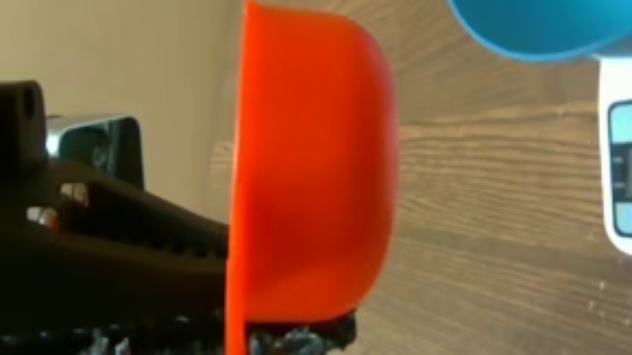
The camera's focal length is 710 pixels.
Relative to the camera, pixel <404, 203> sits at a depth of 19.6 inches.
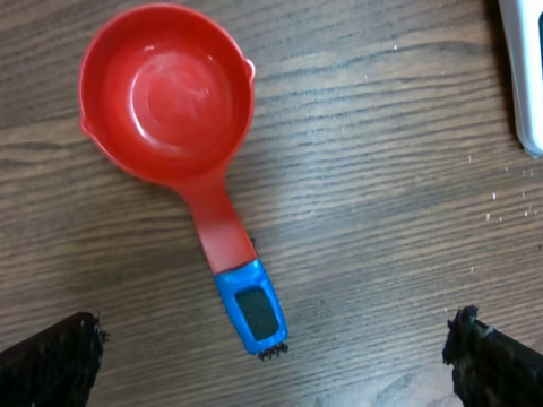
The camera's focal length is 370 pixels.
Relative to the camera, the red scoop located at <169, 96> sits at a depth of 6.3 inches.
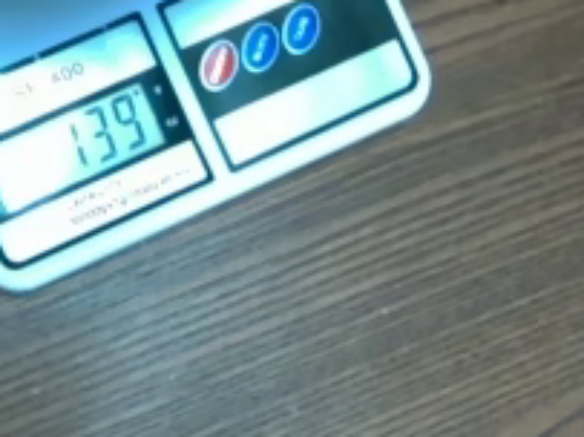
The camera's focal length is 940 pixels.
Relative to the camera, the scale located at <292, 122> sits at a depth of 11.5 inches.
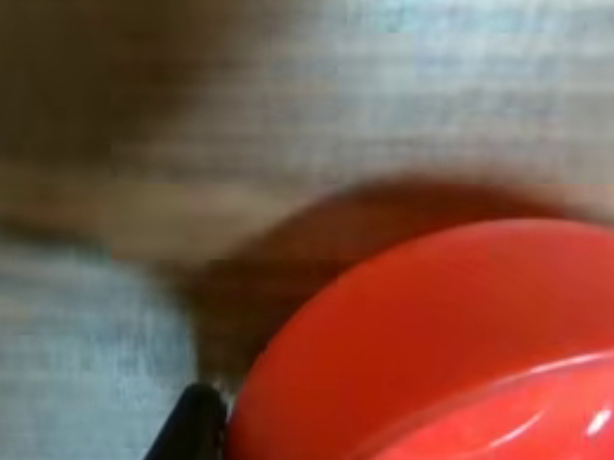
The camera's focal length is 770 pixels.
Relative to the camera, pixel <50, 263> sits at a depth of 3.7 inches.
